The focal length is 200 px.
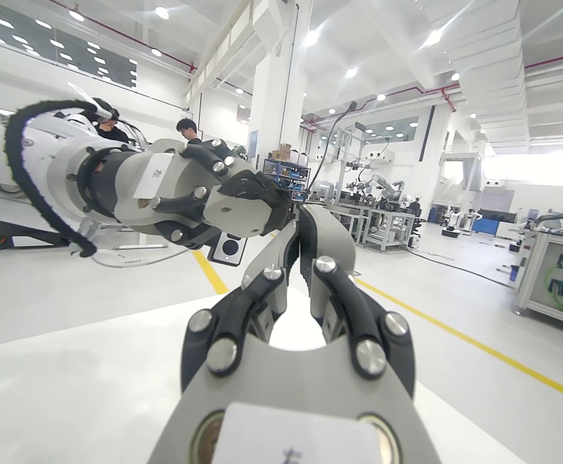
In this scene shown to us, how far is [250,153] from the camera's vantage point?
214.06 inches

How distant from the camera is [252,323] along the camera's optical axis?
7.2cm

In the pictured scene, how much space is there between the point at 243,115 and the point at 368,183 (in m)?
5.047

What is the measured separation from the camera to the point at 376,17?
361.3 cm

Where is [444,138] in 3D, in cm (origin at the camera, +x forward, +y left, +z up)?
(556.5, -415.0, 224.9)

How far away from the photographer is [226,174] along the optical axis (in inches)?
5.16

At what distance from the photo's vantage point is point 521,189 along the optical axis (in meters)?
5.386

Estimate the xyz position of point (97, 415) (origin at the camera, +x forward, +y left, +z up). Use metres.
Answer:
(0.236, 0.246, -0.243)

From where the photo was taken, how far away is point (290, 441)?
41 millimetres

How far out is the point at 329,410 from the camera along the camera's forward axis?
0.048m

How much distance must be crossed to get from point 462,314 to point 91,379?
8.784 ft

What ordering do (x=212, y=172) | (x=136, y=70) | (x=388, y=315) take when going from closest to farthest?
(x=388, y=315) < (x=212, y=172) < (x=136, y=70)

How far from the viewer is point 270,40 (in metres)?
4.343

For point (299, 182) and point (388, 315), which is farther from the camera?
point (299, 182)

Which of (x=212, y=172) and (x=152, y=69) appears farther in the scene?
(x=152, y=69)

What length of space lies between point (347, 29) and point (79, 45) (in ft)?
19.381

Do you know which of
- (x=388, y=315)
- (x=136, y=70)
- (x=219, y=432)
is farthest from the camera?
(x=136, y=70)

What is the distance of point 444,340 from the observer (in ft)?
5.077

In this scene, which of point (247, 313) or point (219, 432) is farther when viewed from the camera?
point (247, 313)

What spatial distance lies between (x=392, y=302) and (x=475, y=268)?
9.156ft

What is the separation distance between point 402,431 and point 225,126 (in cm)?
747.8

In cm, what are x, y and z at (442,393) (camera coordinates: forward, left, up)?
(110.1, -81.1, -99.1)

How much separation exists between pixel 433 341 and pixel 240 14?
6.738 metres
